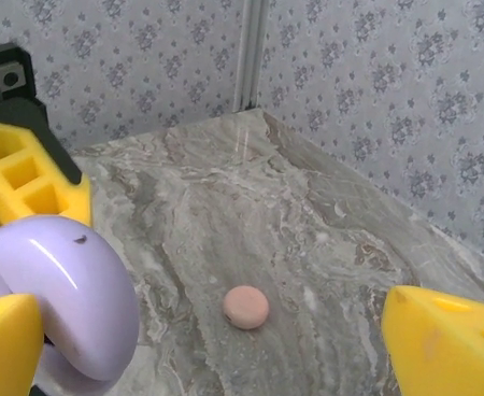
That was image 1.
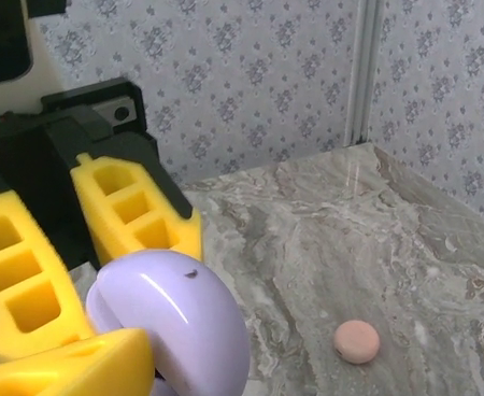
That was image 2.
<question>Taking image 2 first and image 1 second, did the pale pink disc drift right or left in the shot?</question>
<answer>Left</answer>
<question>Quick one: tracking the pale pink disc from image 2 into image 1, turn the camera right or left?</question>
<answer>Left</answer>
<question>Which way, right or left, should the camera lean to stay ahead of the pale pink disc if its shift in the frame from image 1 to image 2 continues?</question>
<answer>Right</answer>
